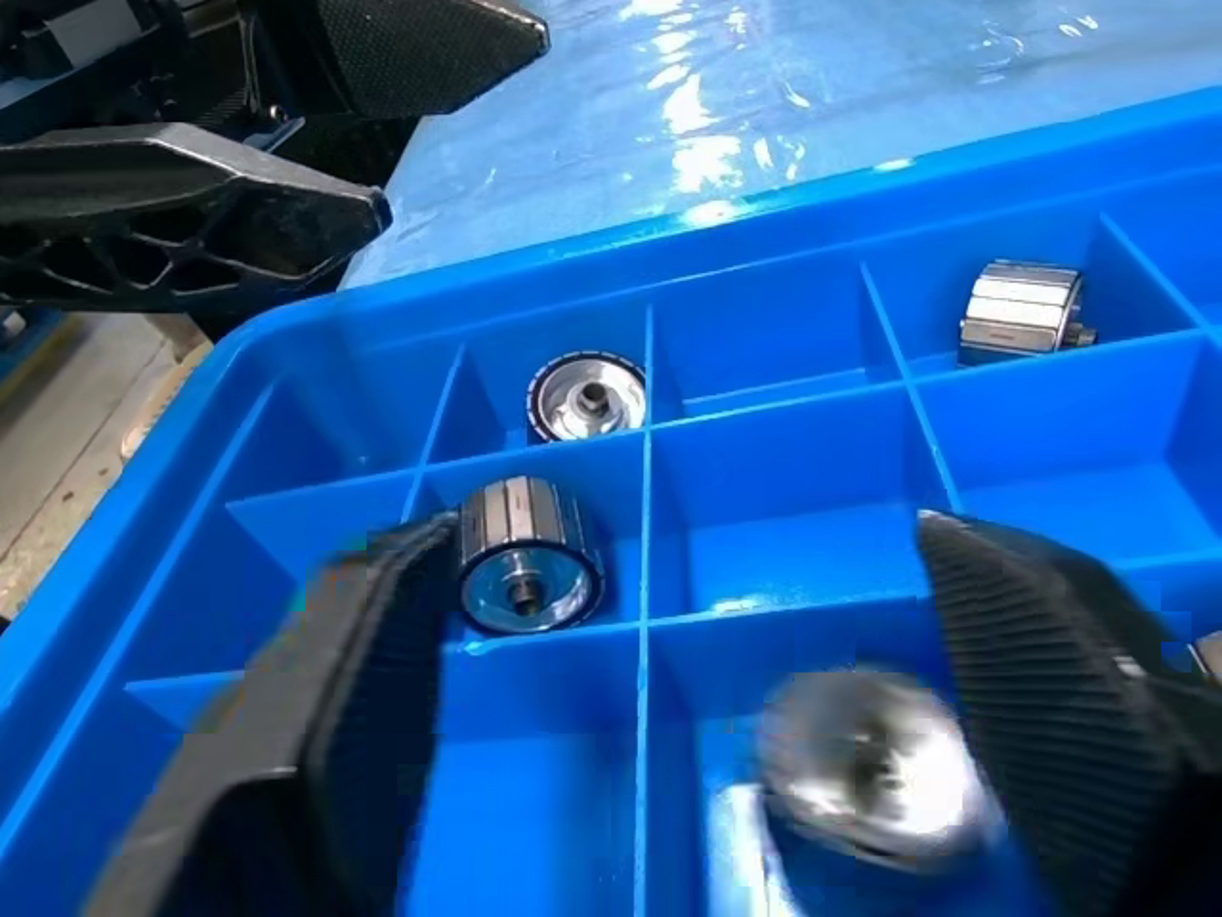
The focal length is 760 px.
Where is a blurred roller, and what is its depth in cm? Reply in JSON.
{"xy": [867, 776], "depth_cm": 10.6}
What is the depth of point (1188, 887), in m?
0.06
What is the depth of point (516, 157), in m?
0.41
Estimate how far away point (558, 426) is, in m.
0.18
